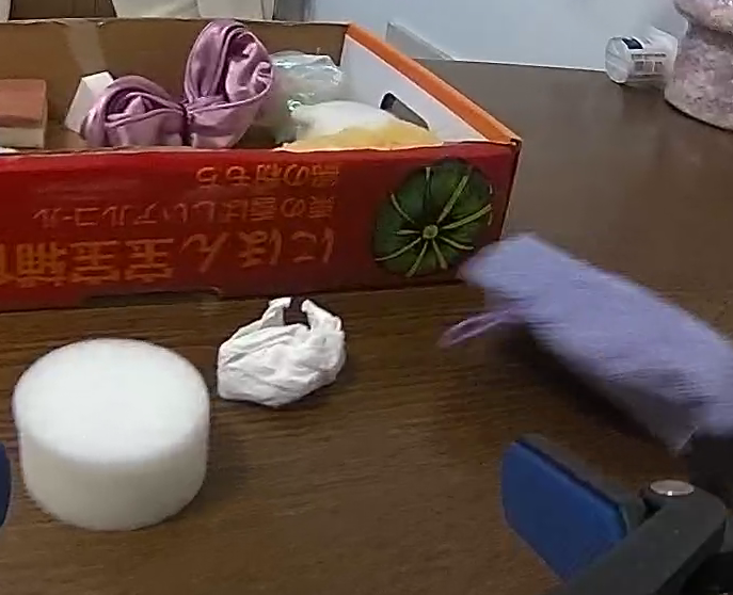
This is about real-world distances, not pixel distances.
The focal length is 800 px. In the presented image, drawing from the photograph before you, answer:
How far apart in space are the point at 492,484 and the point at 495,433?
2.8 centimetres

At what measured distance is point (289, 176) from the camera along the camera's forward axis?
317 millimetres

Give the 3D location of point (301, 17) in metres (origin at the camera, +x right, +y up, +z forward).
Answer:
(-0.170, 0.777, 2.117)

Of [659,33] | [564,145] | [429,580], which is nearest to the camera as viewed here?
[429,580]

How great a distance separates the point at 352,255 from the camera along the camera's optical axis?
0.352 m

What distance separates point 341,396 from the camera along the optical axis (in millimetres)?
300

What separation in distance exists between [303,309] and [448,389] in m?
0.066

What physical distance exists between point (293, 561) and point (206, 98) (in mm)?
310

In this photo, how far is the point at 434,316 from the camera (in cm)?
35.7

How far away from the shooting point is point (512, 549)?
0.245 m

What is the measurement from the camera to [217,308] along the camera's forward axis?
335mm

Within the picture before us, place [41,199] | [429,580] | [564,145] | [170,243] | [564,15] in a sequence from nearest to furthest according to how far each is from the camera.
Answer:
[429,580] → [41,199] → [170,243] → [564,145] → [564,15]

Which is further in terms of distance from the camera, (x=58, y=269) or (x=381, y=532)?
(x=58, y=269)

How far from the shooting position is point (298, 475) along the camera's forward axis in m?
0.261

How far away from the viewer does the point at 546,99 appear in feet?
2.294

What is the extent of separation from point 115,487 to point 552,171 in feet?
1.328

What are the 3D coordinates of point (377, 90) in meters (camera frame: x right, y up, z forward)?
(0.008, 0.130, 0.492)

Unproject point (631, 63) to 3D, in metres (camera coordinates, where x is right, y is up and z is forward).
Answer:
(0.283, 0.239, 0.780)

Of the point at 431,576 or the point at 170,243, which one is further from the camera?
the point at 170,243

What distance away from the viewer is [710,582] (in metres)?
0.088

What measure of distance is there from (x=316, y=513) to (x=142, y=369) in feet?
0.235

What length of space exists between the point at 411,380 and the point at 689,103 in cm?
56.9

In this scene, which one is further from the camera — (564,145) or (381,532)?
(564,145)
